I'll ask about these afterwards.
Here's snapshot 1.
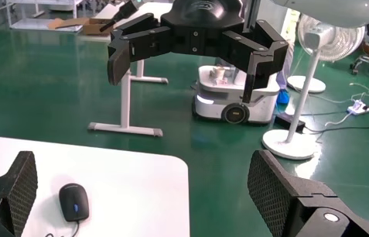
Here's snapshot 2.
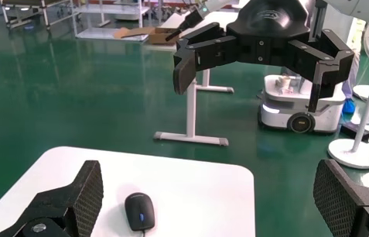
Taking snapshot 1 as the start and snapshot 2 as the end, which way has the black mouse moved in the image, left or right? Right.
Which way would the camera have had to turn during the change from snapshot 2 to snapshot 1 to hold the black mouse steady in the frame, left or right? Left.
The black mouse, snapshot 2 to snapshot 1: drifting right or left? Left.
